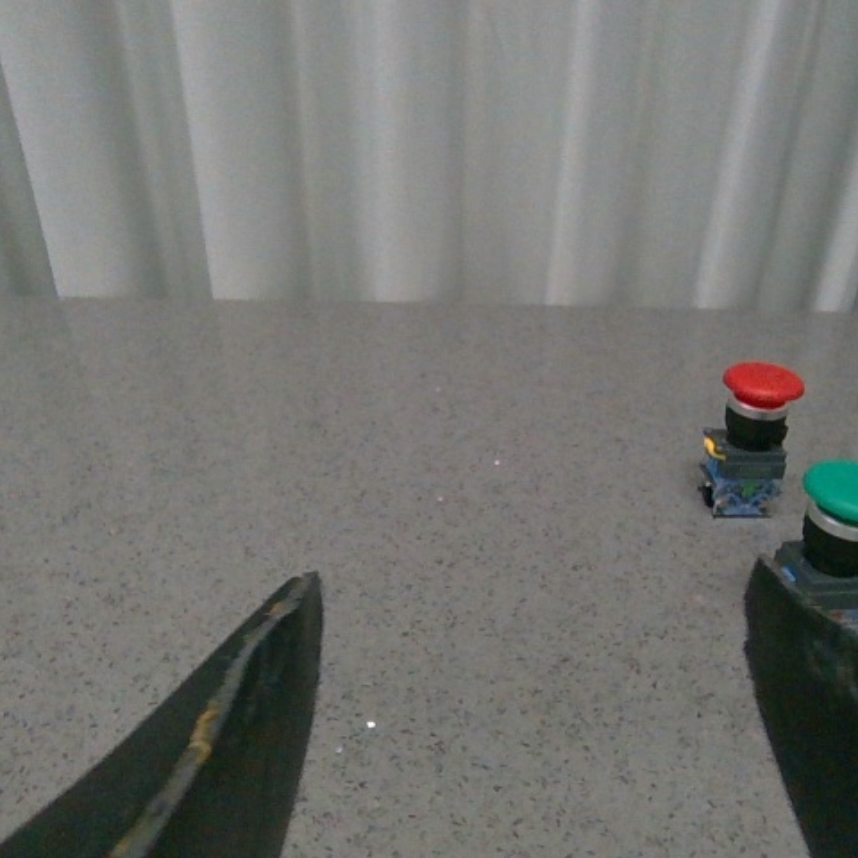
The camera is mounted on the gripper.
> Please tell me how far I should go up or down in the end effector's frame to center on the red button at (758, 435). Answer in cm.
The up/down offset of the red button at (758, 435) from the tool axis, in the tool frame, is 10.7 cm down.
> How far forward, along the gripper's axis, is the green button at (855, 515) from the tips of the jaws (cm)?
It's 13.3 cm.
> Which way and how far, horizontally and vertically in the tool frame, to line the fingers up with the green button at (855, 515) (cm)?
The gripper should go 13.8 cm to the right and 8.5 cm down.
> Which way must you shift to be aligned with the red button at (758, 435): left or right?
Right for the red button at (758, 435).
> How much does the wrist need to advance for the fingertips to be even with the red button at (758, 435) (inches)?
I'd say 9.1 in.
